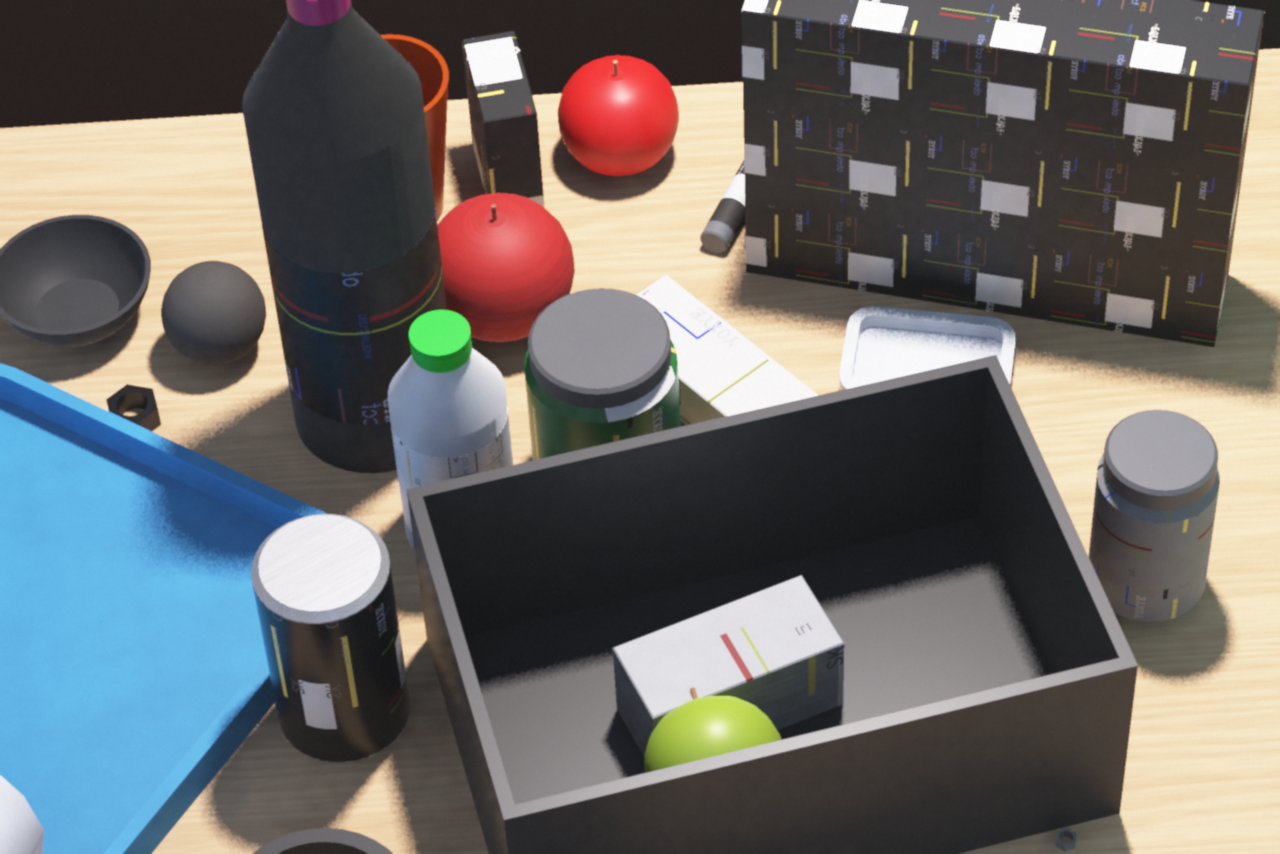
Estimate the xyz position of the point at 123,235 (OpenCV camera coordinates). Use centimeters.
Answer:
(-28.6, -10.6, 193.4)

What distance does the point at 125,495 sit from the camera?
72.69 inches

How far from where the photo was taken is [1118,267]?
1.862 metres

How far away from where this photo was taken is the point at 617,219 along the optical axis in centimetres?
196.9

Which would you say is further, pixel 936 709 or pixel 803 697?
pixel 803 697

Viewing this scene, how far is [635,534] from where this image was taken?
1.752 meters

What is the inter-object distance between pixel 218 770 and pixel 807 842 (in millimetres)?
302

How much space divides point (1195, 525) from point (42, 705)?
58.2 centimetres

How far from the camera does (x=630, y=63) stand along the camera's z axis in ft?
6.439

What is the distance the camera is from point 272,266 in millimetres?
1767

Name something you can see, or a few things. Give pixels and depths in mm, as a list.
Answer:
- jar [599, 372]: 1759 mm
- nut [136, 401]: 1885 mm

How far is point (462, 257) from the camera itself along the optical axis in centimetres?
186.1

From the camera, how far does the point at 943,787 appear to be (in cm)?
163.9

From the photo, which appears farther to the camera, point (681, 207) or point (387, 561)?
point (681, 207)

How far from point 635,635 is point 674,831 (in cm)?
18.7

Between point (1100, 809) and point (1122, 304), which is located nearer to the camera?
point (1100, 809)

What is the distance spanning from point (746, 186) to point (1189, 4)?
0.261 metres

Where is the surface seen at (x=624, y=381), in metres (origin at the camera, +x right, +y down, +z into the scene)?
(-0.008, -0.023, 1.754)
